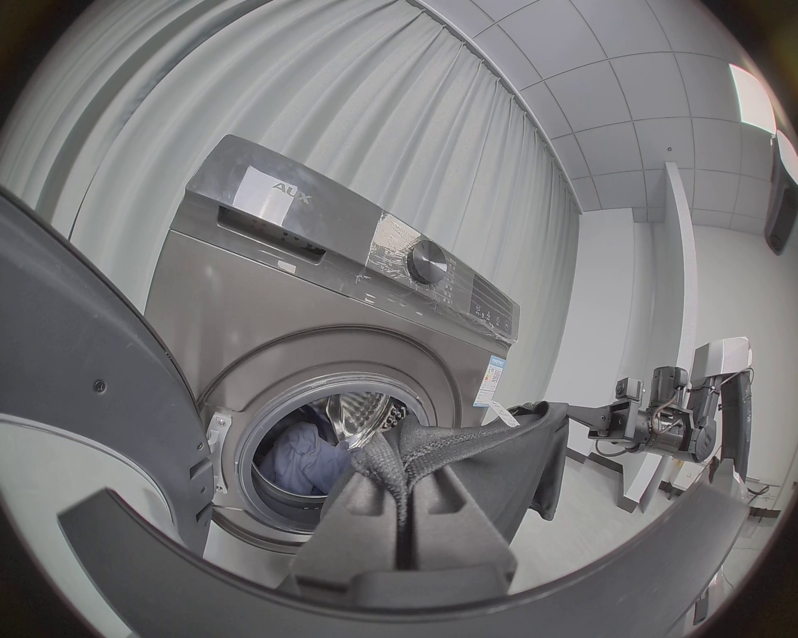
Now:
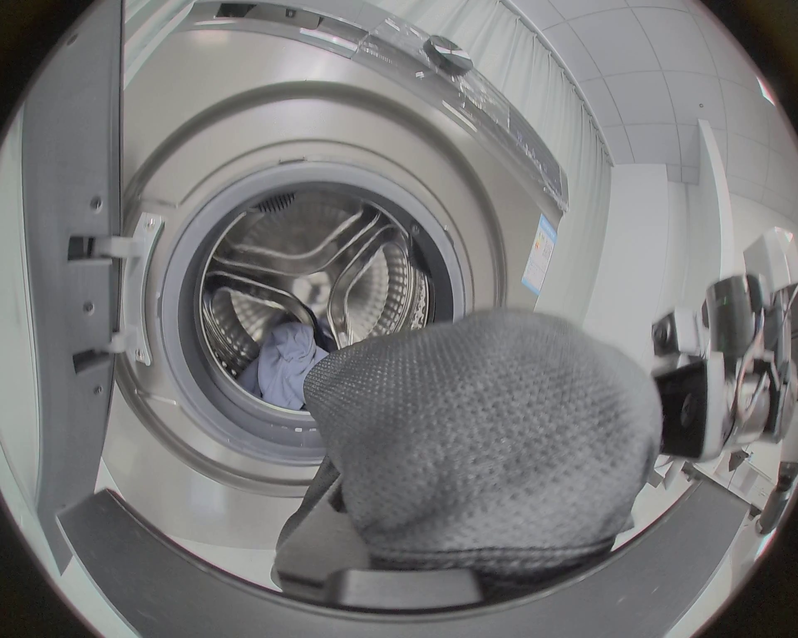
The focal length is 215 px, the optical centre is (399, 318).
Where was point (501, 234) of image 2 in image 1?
[456, 385]
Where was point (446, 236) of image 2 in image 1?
[417, 402]
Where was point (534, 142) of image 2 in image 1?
[492, 301]
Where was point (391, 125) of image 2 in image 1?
[381, 340]
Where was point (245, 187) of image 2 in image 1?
[291, 403]
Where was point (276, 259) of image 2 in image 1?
hidden
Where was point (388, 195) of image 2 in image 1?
[379, 391]
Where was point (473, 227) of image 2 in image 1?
[436, 387]
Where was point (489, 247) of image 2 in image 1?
[448, 394]
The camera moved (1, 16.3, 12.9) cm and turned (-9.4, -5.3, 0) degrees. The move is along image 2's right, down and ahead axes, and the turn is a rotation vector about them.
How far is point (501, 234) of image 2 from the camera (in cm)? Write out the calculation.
Match in image 1: (456, 385)
Lens distortion: too large to triangulate
Estimated depth ≈ 24.1 cm
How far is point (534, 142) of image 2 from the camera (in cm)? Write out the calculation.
Match in image 1: (492, 301)
Lens distortion: too large to triangulate
Estimated depth ≈ 22.3 cm
